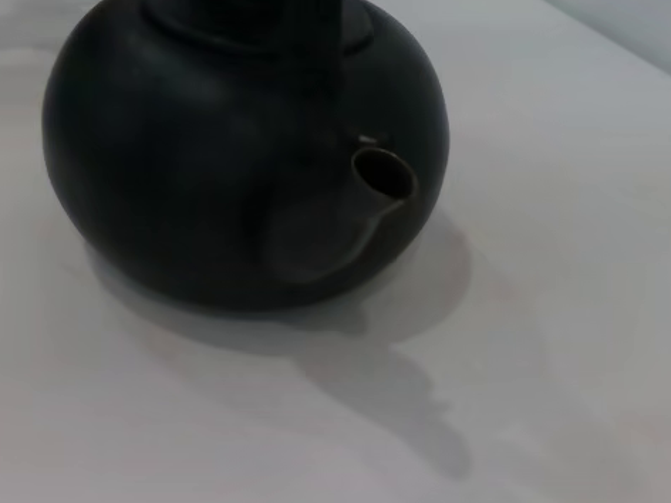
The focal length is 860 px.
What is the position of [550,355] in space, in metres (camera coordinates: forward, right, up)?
(0.290, 0.072, -0.035)

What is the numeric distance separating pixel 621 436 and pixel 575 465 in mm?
22

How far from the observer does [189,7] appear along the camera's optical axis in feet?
0.856

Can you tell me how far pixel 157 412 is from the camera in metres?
0.246

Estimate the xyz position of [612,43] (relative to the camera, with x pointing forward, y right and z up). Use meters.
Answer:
(0.561, 0.178, 0.134)

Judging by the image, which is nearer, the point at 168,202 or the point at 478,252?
the point at 168,202

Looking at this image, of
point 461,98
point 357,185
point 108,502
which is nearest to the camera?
point 357,185

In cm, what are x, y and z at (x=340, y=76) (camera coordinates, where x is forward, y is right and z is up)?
(24.7, 0.1, 5.0)

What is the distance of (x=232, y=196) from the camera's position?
0.782 feet

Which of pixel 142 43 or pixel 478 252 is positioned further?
pixel 478 252

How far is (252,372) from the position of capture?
264mm

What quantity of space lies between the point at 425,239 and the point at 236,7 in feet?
0.407

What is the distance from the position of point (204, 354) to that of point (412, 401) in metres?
0.066

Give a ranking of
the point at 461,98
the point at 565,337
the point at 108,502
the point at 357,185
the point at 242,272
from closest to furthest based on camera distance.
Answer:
the point at 357,185
the point at 108,502
the point at 242,272
the point at 565,337
the point at 461,98

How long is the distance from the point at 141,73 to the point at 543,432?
159mm

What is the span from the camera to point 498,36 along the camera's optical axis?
549 millimetres

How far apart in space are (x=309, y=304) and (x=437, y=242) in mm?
70

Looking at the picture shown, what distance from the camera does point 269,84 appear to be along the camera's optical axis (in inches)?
9.44

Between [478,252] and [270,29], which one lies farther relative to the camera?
[478,252]

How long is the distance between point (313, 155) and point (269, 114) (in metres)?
0.019

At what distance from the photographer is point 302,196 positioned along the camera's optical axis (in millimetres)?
223

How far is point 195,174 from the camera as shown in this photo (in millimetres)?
240

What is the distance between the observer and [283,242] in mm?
234
